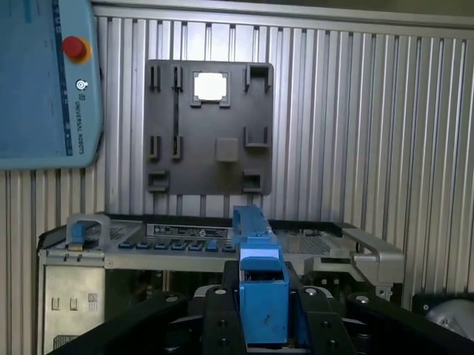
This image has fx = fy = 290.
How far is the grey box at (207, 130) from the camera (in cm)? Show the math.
True size ~ 21.3 cm
Edges: (206, 194), (209, 62)
Size in the image = sqrt((209 - 206)**2 + (194 - 62)**2) = 132 px
Distance = focal length * true size / size in the image = 290 * 21.3 / 132 = 46.8 cm
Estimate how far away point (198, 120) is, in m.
0.473
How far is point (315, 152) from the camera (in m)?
0.489
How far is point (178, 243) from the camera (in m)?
0.366
